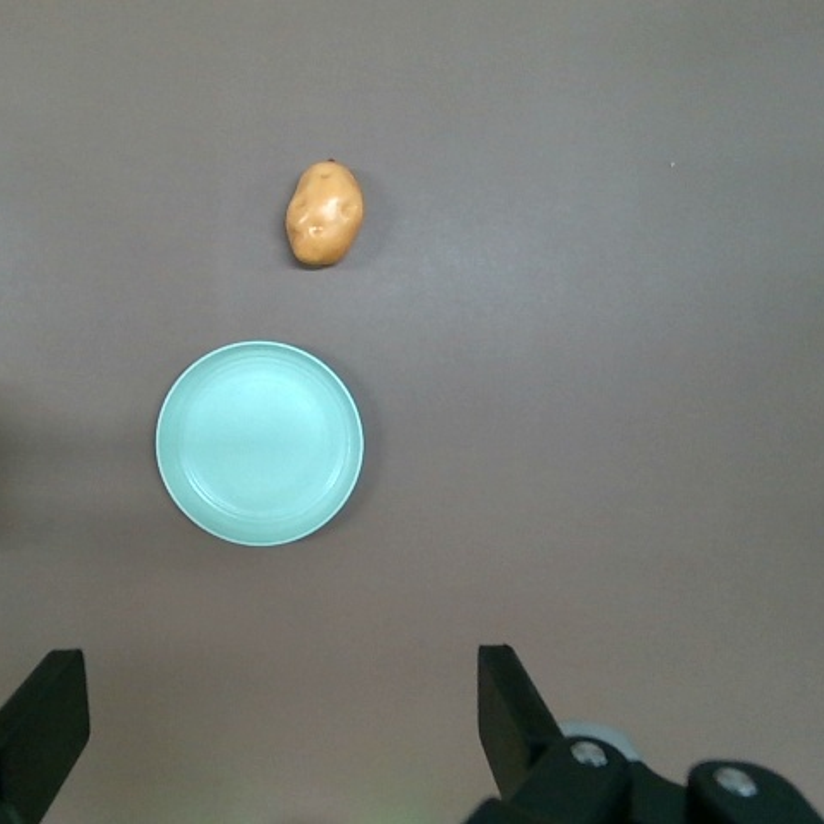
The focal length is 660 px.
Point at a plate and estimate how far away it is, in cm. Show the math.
Pixel: (260, 438)
Edges: (157, 443), (363, 443)
Span in the image = 363 − 157 = 206 px
Real span ≈ 19.7 cm
Distance = focal length × real span / span in the image = 660 × 19.7 / 206 = 63.1 cm
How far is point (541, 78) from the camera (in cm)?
62.0
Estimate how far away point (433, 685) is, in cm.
68.6
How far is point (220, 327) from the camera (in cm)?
64.5
